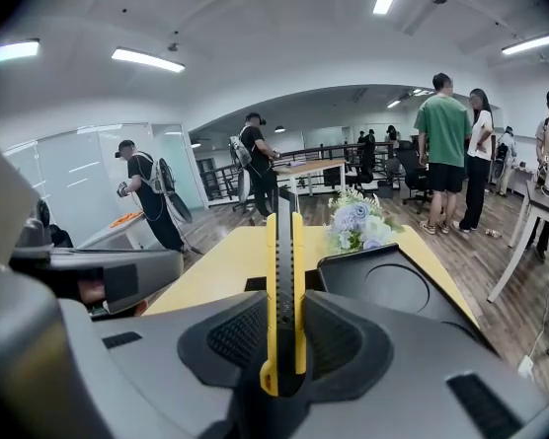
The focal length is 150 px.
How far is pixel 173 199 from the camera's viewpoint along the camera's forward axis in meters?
1.57

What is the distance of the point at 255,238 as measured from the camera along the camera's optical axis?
0.45m

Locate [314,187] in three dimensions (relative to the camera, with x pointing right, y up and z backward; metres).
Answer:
(0.907, 0.726, -3.306)

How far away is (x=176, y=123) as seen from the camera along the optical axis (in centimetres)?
288.2

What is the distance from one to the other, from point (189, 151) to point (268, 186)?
277.4 cm

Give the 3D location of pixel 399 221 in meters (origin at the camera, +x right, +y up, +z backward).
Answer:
(1.535, -0.022, -1.502)

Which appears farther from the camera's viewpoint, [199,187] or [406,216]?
[199,187]

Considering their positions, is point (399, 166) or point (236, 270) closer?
point (236, 270)

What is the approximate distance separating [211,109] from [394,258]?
4.03 metres

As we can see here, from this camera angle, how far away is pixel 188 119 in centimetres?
309.3

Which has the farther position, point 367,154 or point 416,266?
point 367,154

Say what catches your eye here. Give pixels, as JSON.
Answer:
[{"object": "knife", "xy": [285, 263]}]

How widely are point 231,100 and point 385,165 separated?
11.104 ft

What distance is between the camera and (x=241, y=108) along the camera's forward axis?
8.854ft

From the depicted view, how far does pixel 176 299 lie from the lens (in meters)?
0.26

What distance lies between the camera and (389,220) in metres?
0.26

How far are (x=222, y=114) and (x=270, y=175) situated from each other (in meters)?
2.27

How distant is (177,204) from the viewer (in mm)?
1605
